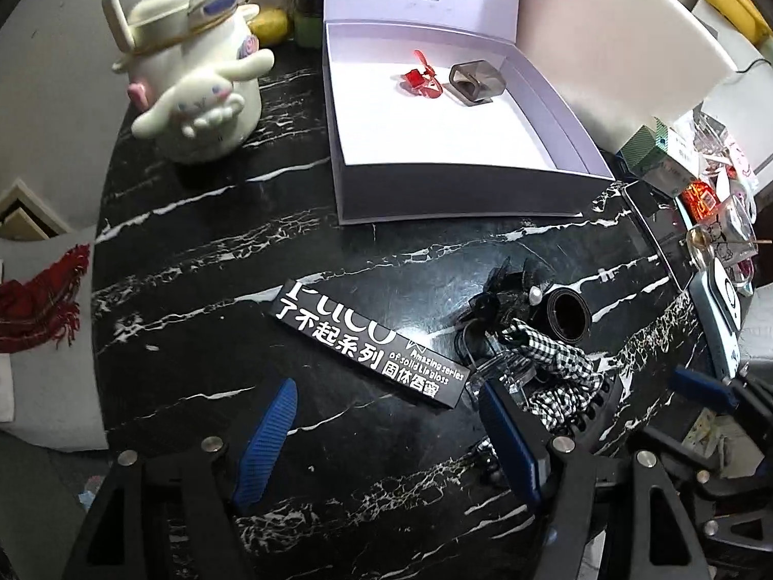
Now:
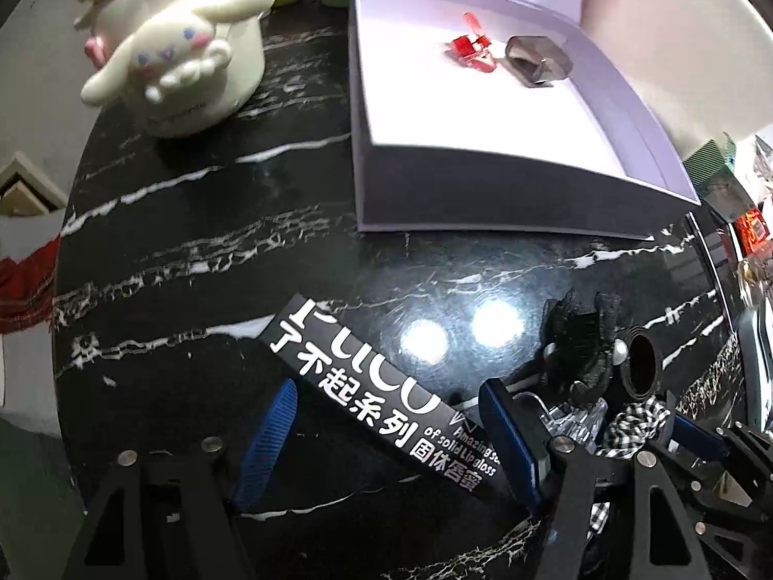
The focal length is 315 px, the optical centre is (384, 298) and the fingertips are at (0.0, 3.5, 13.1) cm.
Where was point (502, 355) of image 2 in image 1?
[449, 304]
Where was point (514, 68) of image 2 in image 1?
[457, 90]
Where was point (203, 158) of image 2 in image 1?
[221, 180]
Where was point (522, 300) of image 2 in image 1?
[462, 265]
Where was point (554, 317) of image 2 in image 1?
[492, 278]
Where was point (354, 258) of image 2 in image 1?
[338, 243]
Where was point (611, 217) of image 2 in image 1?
[538, 200]
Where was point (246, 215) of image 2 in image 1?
[253, 220]
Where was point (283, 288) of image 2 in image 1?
[289, 266]
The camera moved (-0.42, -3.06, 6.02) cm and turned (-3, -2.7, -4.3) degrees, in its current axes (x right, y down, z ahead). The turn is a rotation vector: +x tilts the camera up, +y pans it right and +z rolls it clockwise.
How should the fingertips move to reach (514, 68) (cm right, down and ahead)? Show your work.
Match in image 1: (457, 90)
Lens distortion: too large to triangulate
Depth by eye: about 19.7 cm
Right of the camera: about 11.1 cm
Down from the camera: about -19.6 cm
Offset = (right, down, depth) - fingertips = (11.1, -19.6, 19.7) - (0.0, 3.5, 13.1) = (11.1, -23.1, 6.6) cm
Is that point where the fingertips would close? no
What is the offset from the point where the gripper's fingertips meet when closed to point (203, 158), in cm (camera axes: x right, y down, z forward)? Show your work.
Match in image 1: (221, 180)
Lens distortion: too large to triangulate
Depth by eye: about 15.2 cm
Right of the camera: about -10.8 cm
Down from the camera: about -8.4 cm
Offset = (right, down, depth) - fingertips = (-10.8, -8.4, 15.2) - (0.0, 3.5, 13.1) = (-10.8, -11.9, 2.1) cm
Is that point where the fingertips would close? no
